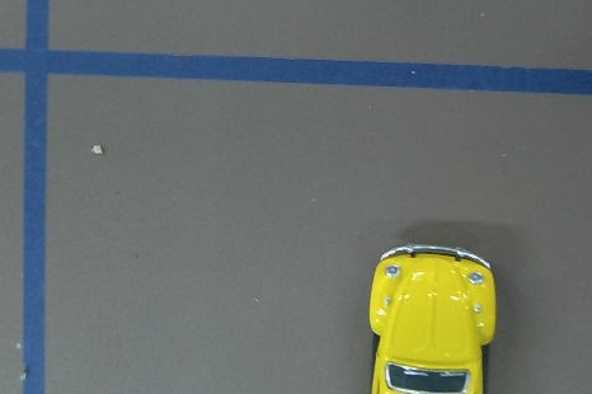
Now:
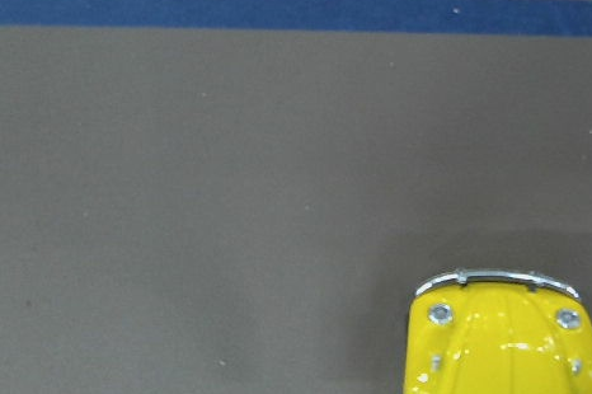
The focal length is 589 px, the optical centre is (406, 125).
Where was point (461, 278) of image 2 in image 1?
[409, 249]
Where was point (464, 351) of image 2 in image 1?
[404, 295]
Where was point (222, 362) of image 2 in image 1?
[257, 299]
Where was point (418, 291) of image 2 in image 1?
[382, 257]
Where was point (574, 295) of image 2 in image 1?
[485, 264]
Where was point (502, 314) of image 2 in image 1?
[432, 273]
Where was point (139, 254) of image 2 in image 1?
[206, 226]
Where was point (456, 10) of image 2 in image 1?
[413, 72]
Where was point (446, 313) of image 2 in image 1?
[396, 270]
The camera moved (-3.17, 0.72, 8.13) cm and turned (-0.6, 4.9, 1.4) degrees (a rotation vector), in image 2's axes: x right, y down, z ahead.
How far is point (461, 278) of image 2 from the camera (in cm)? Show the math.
Same point in image 1: (409, 249)
Lens distortion: small
Corrected for the turn = (409, 249) rotated by (0.6, -4.9, -1.4) degrees = (362, 243)
Disparity in x = 362 − 461 = -99 px
Pixels from centre = 362 − 406 = -44 px
Depth = (focal length × move right − pixels from centre × move ahead) / disparity = (589 × (-3.17) − (-44) × 8.13) / (-99) = (-1867.13 − (-357.72)) / (-99) = -1509.41 / (-99) = 15.2 cm
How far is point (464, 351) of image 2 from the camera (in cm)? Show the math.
Same point in image 1: (404, 295)
Lens distortion: small
Corrected for the turn = (404, 295) rotated by (0.6, -4.9, -1.4) degrees = (358, 290)
Disparity in x = 358 − 464 = -106 px
Pixels from centre = 358 − 406 = -48 px
Depth = (focal length × move right − pixels from centre × move ahead) / disparity = (589 × (-3.17) − (-48) × 8.13) / (-106) = (-1867.13 − (-390.24)) / (-106) = -1476.89 / (-106) = 13.9 cm
